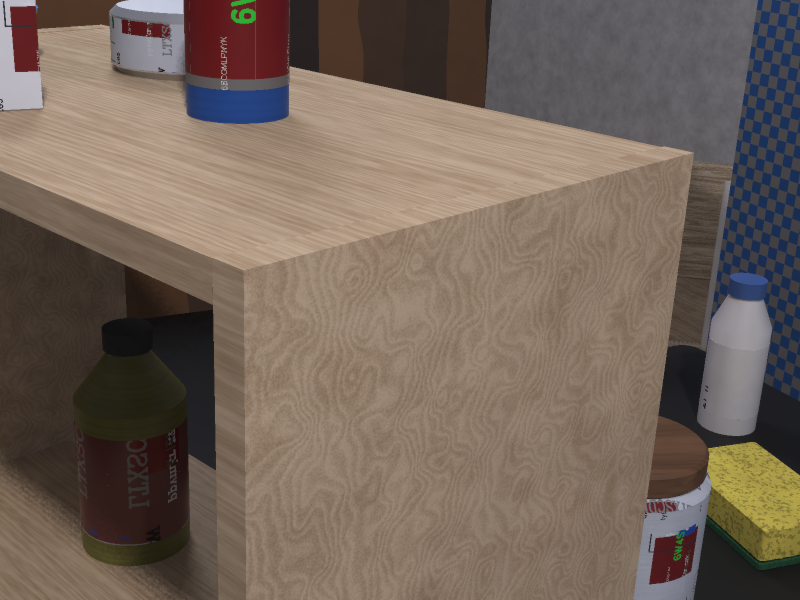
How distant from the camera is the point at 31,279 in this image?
0.792 meters

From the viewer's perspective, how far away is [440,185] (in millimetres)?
422

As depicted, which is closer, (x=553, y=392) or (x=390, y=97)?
(x=553, y=392)

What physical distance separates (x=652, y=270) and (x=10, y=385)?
1.649 ft

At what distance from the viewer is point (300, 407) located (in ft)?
1.165

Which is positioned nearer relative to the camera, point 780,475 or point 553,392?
point 553,392

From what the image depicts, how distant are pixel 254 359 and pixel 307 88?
29.3cm

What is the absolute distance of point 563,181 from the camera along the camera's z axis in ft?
1.420

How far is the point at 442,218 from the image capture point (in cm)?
37.9

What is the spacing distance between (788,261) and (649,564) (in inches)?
33.08

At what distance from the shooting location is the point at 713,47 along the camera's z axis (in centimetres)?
408.2

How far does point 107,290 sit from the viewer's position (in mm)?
841

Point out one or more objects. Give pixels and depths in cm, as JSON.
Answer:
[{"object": "bottle", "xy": [132, 451], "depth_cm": 67.6}]

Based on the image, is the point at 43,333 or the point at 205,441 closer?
the point at 43,333

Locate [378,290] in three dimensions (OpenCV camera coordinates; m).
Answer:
(-0.007, -0.003, 0.366)

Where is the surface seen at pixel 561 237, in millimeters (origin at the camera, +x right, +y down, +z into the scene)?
(62, -24, 434)

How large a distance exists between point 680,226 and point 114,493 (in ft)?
1.251

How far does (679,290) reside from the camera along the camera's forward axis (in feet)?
13.402
